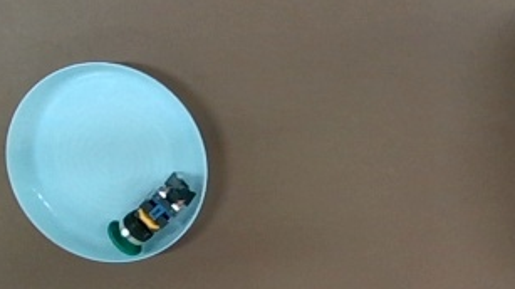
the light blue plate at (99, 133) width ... 18.6 centimetres
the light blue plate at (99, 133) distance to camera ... 59.2 centimetres
